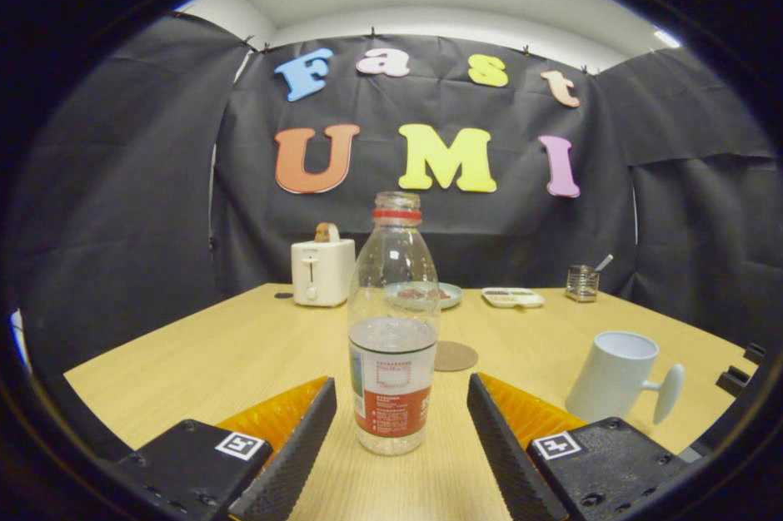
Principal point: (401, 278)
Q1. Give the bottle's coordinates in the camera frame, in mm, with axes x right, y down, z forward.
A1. [-6, 20, 161]

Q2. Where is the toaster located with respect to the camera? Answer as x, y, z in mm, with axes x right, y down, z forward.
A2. [-181, -46, 594]

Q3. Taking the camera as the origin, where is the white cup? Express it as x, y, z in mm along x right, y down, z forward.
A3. [203, 117, 188]

